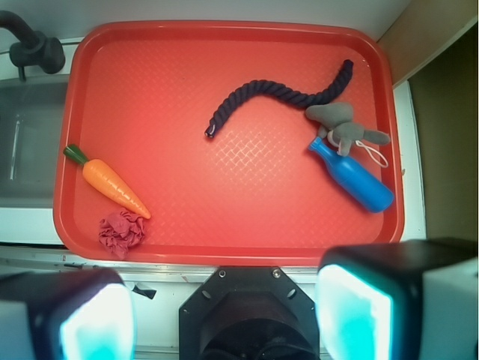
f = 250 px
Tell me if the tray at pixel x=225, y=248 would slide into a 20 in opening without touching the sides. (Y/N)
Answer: Y
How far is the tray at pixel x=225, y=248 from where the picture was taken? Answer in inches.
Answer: about 11.1 in
